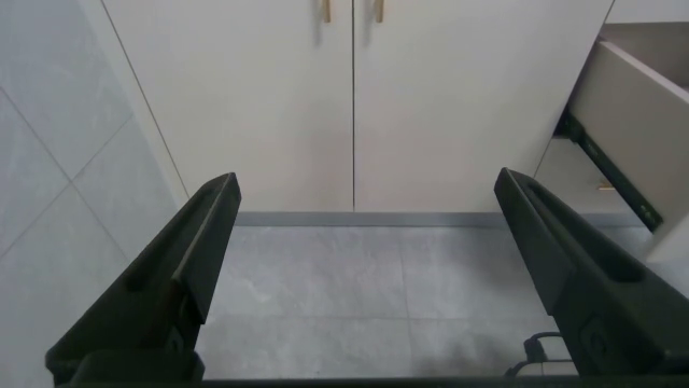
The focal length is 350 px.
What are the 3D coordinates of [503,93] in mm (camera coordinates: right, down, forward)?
(301, -198, 654)

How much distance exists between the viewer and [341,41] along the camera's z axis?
597mm

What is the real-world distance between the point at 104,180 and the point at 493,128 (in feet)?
2.447

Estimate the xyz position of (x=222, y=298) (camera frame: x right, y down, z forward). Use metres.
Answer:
(-0.294, 0.243, 0.865)

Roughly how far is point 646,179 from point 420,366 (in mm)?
526

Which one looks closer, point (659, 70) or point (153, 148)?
point (659, 70)

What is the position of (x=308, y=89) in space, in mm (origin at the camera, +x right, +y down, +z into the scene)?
(-63, -205, 662)

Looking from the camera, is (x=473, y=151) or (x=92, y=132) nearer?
(x=92, y=132)

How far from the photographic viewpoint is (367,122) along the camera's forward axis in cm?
70.8

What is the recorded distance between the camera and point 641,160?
1.672 feet

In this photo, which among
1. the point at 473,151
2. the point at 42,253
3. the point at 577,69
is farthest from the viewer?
the point at 473,151

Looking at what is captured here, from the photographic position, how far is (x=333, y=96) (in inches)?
26.36

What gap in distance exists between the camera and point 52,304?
529 mm

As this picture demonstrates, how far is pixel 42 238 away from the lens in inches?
20.16

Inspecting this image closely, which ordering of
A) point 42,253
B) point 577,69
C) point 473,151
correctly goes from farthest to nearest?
point 473,151, point 577,69, point 42,253

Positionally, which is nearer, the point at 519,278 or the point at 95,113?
the point at 95,113

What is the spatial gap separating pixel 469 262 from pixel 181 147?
2.467 ft

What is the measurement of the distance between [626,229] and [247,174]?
1024 millimetres

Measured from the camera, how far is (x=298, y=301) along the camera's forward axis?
85.7cm

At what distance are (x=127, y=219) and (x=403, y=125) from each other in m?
0.581

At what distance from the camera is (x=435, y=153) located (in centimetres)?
75.8

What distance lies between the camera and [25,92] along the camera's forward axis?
18.91 inches

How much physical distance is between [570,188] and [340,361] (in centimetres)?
65.6
